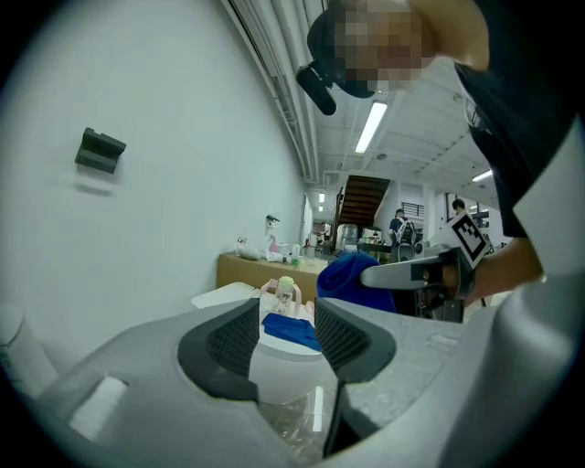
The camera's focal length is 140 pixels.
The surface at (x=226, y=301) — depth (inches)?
It's roughly 24.4 inches from the lens.

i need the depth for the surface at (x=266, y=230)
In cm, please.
184.1 centimetres.

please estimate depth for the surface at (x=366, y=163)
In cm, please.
It's roughly 284.5 centimetres from the lens.

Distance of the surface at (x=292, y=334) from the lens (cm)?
It's roughly 46.5 centimetres from the lens.

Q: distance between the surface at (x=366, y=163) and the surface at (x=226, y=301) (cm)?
Around 368.3 centimetres, point to point.

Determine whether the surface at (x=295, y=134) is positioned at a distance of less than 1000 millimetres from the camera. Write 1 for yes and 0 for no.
0

